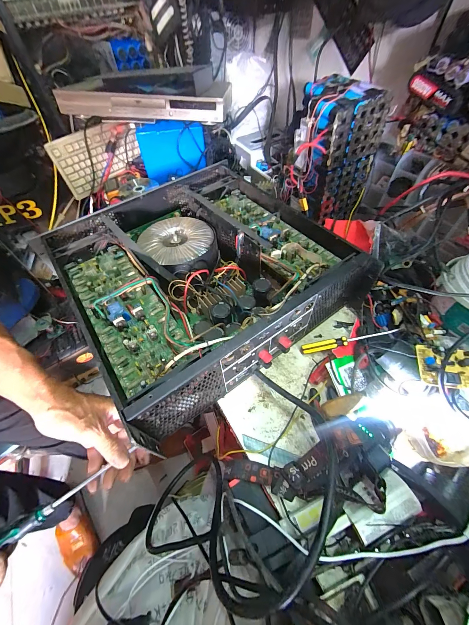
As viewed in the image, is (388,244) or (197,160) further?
(197,160)

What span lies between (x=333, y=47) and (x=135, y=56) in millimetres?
651

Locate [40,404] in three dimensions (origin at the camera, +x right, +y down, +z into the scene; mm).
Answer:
(-243, 115, 321)

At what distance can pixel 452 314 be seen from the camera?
0.414 meters

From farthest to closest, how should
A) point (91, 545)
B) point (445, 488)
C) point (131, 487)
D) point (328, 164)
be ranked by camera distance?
point (131, 487) → point (91, 545) → point (328, 164) → point (445, 488)

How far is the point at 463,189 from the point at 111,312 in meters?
0.585

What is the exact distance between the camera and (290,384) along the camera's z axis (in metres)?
0.437

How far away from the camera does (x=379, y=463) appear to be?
0.295 metres

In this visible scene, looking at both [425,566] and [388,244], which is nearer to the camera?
[425,566]

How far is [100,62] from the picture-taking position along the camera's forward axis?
2.747ft

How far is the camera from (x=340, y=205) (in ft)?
1.818

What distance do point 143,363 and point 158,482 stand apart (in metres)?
0.751

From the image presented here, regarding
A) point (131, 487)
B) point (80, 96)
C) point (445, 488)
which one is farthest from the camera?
point (131, 487)

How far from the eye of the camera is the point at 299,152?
0.470 m

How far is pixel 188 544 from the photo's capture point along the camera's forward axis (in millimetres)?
368

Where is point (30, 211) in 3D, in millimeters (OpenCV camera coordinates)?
(-662, -327, 828)

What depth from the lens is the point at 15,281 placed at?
3.048ft

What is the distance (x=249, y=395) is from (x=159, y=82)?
733mm

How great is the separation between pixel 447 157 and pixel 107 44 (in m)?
1.008

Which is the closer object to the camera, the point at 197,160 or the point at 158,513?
the point at 158,513

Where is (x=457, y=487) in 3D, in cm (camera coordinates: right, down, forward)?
(25.1, 19.6, 28.7)

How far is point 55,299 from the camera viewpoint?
104.7 cm

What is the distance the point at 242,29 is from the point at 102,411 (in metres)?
1.050
